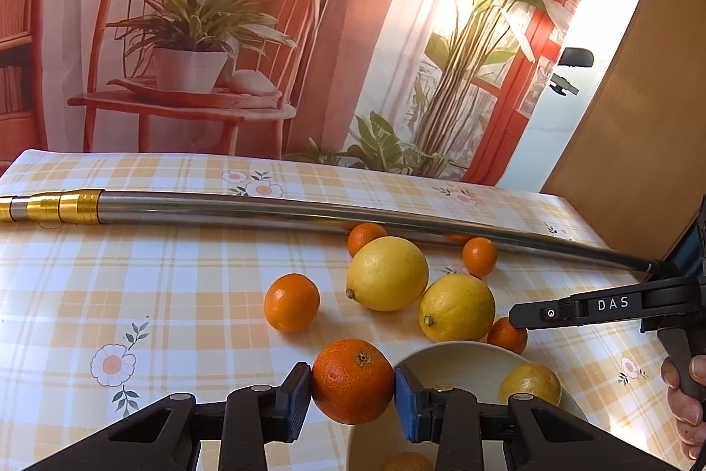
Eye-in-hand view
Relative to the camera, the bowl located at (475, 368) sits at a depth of 0.25 meters.
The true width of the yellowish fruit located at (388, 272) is 0.06 meters.
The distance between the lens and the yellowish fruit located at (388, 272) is 0.26 meters.
